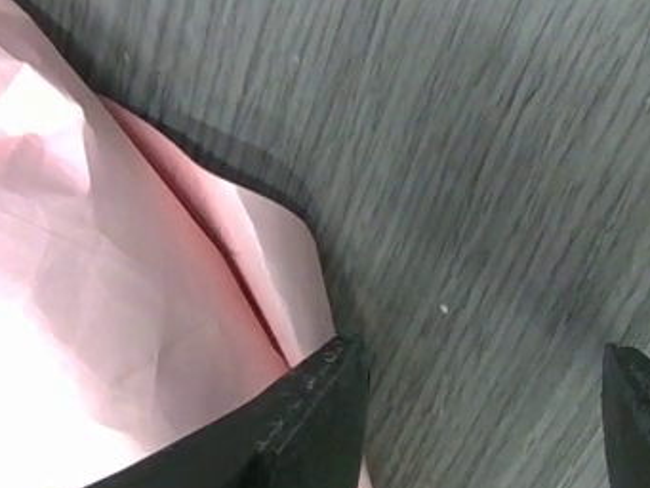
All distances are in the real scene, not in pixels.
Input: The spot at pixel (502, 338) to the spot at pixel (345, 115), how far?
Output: 0.051 m
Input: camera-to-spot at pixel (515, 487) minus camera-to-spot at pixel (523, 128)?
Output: 0.028 m
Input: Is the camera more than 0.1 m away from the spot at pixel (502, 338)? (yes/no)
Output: yes
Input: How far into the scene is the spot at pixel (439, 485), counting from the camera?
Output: 0.175 m
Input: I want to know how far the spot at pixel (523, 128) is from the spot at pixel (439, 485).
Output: 0.081 m
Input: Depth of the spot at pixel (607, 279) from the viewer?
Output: 0.142 m
